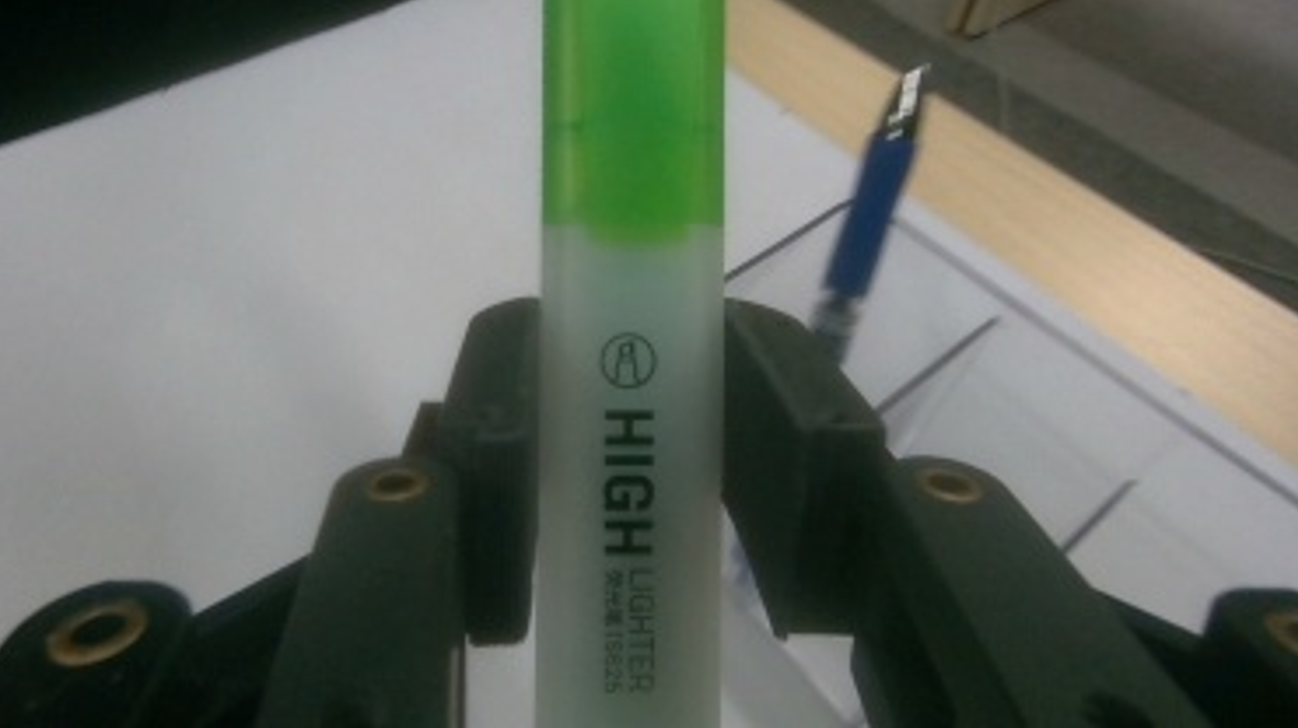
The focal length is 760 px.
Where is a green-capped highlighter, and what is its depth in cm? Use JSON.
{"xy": [631, 1], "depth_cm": 8.1}
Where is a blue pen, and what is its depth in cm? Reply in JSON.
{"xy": [893, 138], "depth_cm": 17.3}
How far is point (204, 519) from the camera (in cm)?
24.6
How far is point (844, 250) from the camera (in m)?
0.184
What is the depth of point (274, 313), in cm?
29.9
